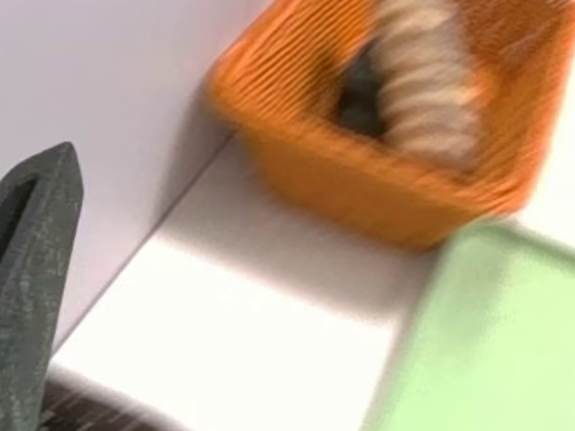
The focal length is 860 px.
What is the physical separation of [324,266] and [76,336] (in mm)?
157

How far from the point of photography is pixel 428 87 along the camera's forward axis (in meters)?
0.556

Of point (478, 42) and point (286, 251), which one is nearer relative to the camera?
point (286, 251)

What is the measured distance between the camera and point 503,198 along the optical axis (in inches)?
18.68

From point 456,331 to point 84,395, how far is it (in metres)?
0.252

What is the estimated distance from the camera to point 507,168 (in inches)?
20.06

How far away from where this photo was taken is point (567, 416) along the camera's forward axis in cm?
48.0

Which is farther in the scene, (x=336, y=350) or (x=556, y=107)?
(x=556, y=107)

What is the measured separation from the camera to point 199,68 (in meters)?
0.501

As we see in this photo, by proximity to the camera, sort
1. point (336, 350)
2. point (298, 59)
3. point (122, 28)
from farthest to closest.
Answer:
point (298, 59)
point (336, 350)
point (122, 28)

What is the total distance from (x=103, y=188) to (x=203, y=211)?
0.120 m

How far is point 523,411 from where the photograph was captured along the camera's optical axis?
1.572ft

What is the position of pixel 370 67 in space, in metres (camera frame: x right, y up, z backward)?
(0.056, 0.100, -0.577)

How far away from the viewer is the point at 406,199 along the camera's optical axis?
48.3 centimetres

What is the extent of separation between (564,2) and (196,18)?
316 millimetres

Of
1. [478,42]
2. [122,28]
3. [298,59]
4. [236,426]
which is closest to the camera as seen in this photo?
[122,28]

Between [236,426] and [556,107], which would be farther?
[556,107]

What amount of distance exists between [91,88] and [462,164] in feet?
0.838

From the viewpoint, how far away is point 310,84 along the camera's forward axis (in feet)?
2.046

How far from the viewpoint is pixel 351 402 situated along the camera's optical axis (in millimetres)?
473

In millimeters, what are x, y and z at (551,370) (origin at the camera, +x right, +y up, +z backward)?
(155, -90, -502)

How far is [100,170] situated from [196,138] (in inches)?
4.80

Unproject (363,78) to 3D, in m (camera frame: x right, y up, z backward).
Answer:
(0.051, 0.092, -0.576)
